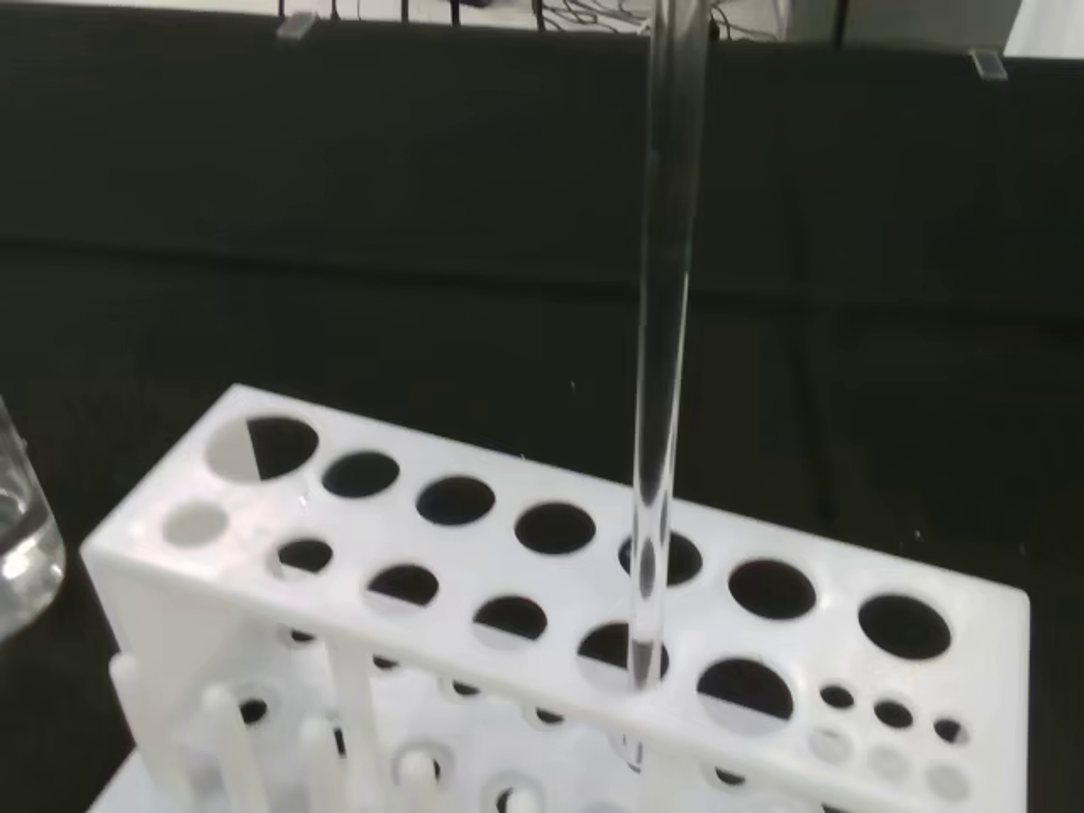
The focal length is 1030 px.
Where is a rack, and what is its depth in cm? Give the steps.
Pixel: (507, 576)
Edge pixels: (100, 598), (1027, 598)
Size in the image = 1027 − 100 = 927 px
True size ≈ 23.4 cm
Depth = focal length × true size ÷ size in the image = 1030 × 23.4 ÷ 927 = 26.0 cm
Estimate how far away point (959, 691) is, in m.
0.23
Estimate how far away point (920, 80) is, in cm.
70.7
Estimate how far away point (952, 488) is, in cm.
40.8
